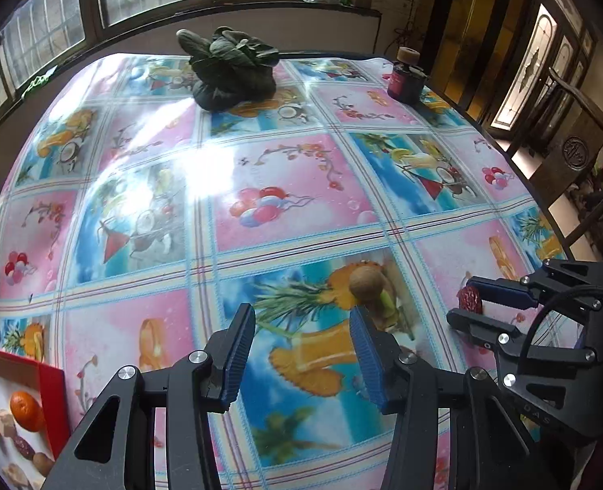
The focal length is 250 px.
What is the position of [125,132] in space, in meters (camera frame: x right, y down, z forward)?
(-0.231, -0.150, 0.241)

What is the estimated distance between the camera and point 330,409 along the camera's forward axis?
4.81 inches

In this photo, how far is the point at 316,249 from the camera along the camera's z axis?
0.581 ft

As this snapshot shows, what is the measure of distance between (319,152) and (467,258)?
0.560ft

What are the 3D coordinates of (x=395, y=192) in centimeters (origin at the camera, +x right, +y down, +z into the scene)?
(8.6, -4.9, 21.3)

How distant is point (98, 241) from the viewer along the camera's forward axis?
168 millimetres

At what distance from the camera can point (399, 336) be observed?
14.7 cm

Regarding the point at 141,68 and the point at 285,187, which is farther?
the point at 141,68

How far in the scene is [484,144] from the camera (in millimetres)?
277

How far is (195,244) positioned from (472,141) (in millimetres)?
382

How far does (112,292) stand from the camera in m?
0.147

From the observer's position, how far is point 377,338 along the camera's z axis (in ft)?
0.293

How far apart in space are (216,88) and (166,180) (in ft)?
0.529

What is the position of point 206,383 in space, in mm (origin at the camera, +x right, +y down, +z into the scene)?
(-31, 45, 68)

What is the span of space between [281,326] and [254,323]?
0.115ft

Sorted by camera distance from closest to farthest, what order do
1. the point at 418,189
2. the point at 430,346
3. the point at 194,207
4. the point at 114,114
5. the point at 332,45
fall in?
the point at 430,346, the point at 194,207, the point at 418,189, the point at 114,114, the point at 332,45

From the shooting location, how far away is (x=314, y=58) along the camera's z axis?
422 mm

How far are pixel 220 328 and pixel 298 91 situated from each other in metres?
0.328

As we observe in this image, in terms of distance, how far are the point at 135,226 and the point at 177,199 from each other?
4.5cm

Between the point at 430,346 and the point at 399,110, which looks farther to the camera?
the point at 399,110

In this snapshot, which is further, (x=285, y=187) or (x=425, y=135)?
(x=425, y=135)

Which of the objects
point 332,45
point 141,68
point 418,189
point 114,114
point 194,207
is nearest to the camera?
point 194,207

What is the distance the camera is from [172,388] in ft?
0.194
